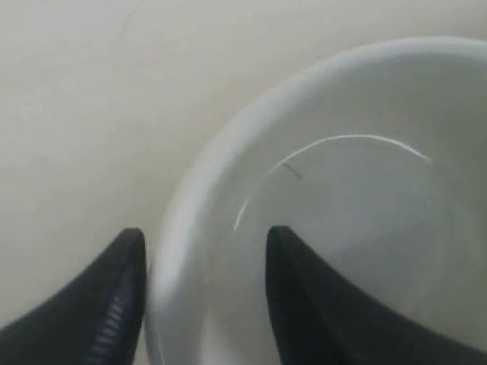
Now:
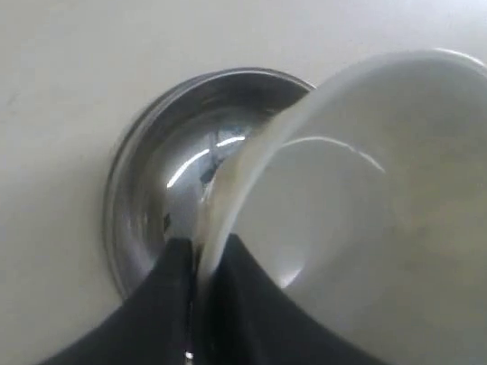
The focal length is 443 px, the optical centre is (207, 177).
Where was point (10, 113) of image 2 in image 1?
out of view
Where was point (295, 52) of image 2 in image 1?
out of view
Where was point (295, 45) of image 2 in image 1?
out of view
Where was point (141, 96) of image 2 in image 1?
out of view
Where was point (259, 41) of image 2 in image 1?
out of view
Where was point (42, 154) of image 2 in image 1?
out of view
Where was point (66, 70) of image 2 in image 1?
out of view
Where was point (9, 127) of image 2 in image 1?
out of view
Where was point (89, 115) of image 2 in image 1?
out of view
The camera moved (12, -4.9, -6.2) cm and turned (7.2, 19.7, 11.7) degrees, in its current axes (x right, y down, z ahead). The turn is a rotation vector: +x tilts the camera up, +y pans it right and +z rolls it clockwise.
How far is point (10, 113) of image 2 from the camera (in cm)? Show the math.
Same point in image 1: out of view, so can't triangulate
Depth by eye ≈ 23.9 cm
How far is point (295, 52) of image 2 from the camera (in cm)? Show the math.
Same point in image 1: out of view, so can't triangulate
Depth by eye ≈ 30.9 cm
